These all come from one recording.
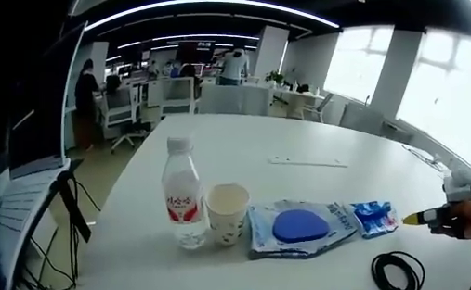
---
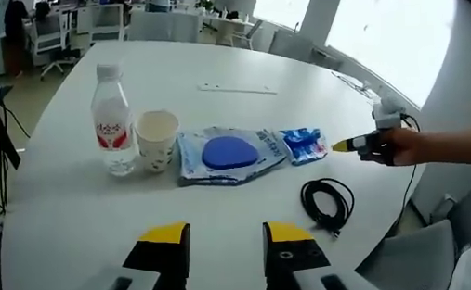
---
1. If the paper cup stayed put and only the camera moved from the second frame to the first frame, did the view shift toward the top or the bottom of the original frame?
the top
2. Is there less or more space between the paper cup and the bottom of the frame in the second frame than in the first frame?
more
